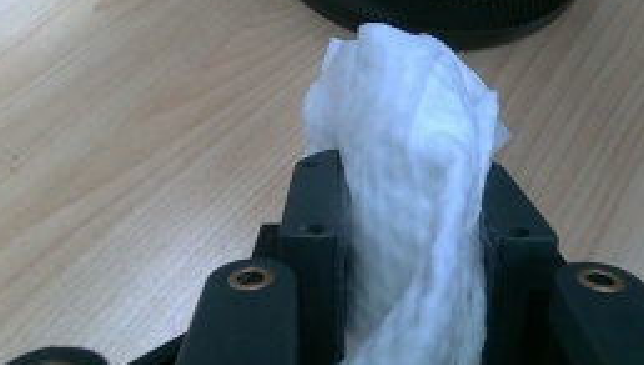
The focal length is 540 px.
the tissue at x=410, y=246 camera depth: 0.088 m
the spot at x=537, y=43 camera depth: 0.258 m
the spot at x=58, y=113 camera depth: 0.224 m
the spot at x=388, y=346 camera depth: 0.081 m
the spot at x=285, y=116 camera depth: 0.231 m
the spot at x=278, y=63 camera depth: 0.242 m
